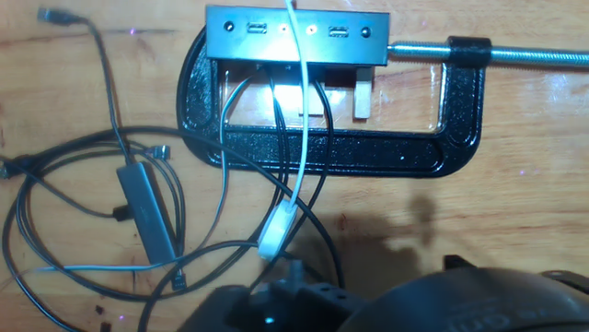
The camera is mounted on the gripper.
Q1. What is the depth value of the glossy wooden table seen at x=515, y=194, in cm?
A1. ~42.9 centimeters

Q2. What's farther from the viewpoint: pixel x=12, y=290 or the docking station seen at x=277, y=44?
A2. pixel x=12, y=290

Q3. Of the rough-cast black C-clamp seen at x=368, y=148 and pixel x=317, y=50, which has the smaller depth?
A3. pixel x=317, y=50

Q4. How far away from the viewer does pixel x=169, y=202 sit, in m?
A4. ~0.428 meters

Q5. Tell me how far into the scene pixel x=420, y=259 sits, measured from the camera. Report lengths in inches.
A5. ~17.1 inches

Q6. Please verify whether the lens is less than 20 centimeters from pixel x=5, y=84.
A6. no

